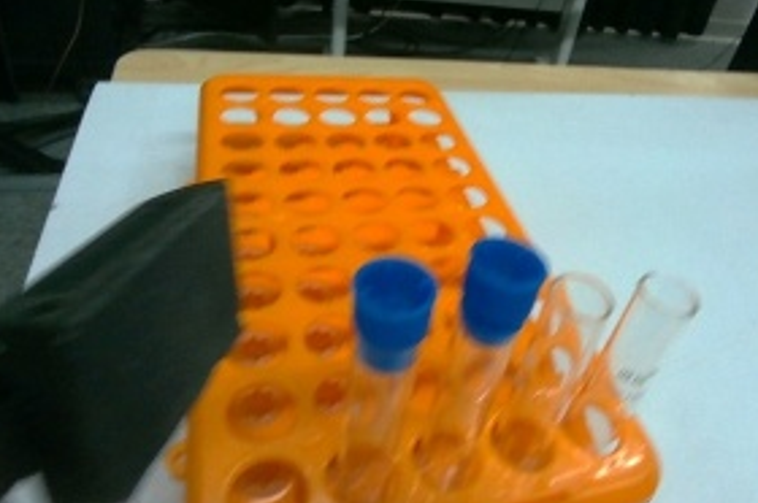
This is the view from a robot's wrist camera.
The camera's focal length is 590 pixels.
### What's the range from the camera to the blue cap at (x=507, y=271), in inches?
4.7

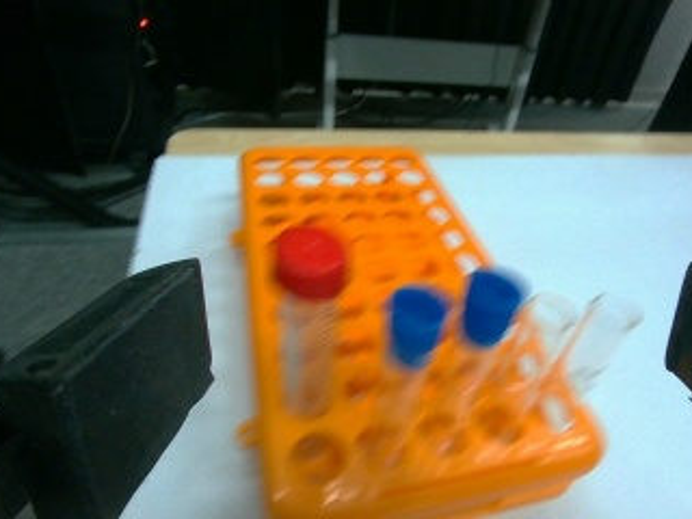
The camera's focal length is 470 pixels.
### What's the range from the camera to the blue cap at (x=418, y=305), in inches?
5.0

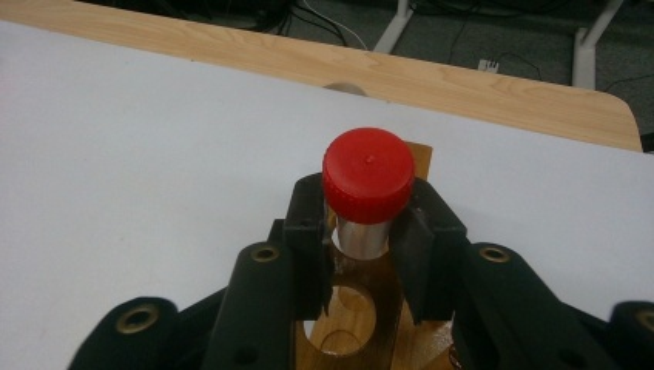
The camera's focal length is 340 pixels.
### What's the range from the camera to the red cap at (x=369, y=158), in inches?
3.1

